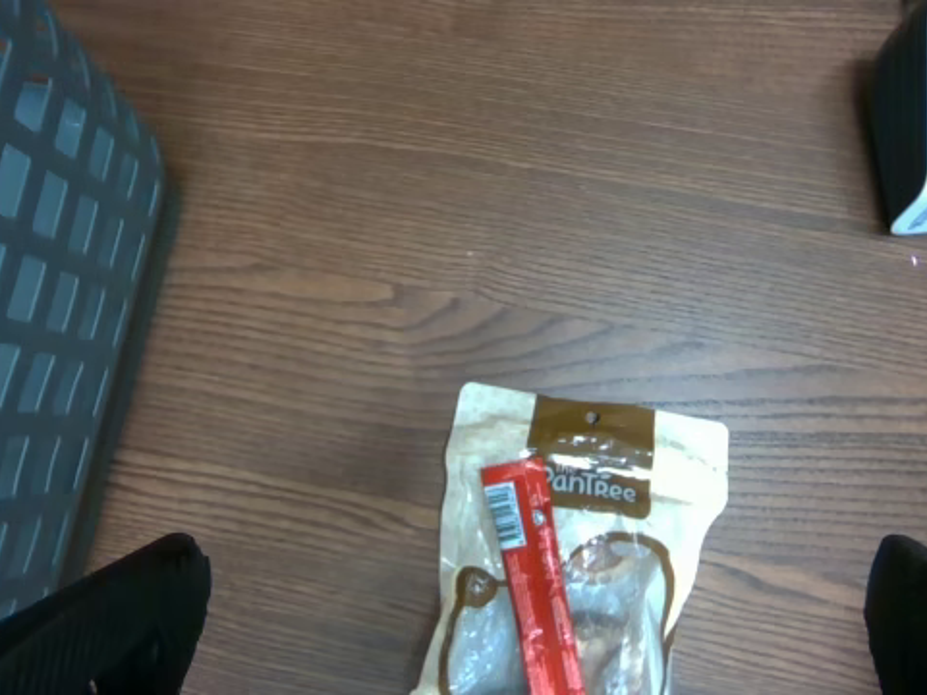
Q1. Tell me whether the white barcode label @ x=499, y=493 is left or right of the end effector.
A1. left

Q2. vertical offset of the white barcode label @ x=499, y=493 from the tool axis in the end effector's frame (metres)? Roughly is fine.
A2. 0.14 down

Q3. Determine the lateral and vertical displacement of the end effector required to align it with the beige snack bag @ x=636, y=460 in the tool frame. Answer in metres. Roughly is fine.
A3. 0.06 to the right, 0.14 down

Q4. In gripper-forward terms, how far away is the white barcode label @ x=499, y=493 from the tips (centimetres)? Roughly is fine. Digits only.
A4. 19

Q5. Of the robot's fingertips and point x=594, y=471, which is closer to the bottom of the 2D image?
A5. the robot's fingertips

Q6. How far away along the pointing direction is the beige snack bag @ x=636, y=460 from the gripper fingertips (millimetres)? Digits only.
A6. 214

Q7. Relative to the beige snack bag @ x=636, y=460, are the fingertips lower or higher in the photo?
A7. lower

